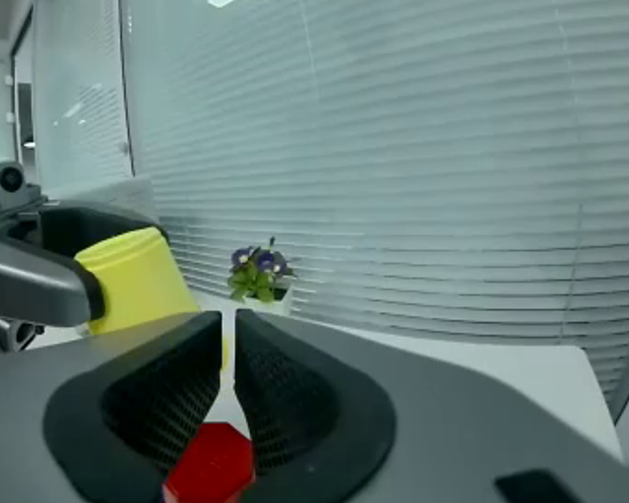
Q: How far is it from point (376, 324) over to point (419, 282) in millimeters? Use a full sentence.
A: The direct distance between point (376, 324) and point (419, 282) works out to 100 millimeters.
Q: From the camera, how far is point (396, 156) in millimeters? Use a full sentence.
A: The distance from the camera to point (396, 156) is 396 millimeters.
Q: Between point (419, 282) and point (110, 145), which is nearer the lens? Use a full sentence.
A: Of the two, point (110, 145) and point (419, 282), the one nearest the camera is point (419, 282).
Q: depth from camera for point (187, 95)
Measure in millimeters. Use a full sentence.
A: In this image, the depth of point (187, 95) is roughly 488 millimeters.
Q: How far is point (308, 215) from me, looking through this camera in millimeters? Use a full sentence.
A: The depth at point (308, 215) is 484 millimeters.
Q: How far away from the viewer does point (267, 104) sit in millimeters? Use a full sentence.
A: In camera coordinates, point (267, 104) has a depth of 436 millimeters.
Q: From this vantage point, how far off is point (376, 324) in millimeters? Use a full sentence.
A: The distance from the camera to point (376, 324) comes out to 493 millimeters.
